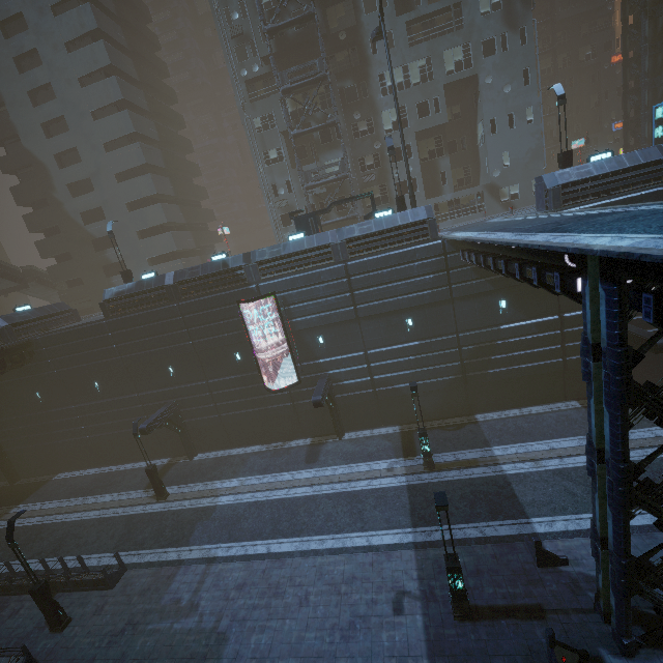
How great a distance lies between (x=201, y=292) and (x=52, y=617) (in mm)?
17683

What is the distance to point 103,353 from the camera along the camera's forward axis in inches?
981

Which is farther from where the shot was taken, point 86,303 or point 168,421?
point 86,303

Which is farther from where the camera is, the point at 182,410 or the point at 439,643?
the point at 182,410

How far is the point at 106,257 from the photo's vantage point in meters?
38.0

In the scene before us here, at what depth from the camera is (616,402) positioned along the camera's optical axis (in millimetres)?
7559

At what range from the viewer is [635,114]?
1513 inches

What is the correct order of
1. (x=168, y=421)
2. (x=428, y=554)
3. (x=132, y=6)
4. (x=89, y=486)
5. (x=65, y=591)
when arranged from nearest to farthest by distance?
(x=428, y=554) < (x=65, y=591) < (x=168, y=421) < (x=89, y=486) < (x=132, y=6)

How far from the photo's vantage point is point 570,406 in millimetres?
21016

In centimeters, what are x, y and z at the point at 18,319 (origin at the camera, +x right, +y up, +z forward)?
(-2331, 89, 2466)

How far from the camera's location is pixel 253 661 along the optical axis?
1186 centimetres

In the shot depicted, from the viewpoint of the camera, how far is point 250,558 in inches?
630

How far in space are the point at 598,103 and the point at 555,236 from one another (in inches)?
2398

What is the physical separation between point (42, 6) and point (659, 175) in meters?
51.9

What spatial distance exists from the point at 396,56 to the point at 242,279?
2457 cm

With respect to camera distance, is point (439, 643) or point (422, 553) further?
point (422, 553)

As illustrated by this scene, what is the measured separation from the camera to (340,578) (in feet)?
45.9

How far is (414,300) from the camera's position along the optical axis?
20828 millimetres

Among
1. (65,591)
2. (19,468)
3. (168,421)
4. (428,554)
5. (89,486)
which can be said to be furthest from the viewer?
(19,468)

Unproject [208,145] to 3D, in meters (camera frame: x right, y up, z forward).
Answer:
(-22.32, 33.81, 60.28)

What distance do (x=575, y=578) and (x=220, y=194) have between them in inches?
2713

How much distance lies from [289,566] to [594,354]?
14873 millimetres

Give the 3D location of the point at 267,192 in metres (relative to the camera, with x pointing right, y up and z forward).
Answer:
(-7.06, 15.43, 36.72)
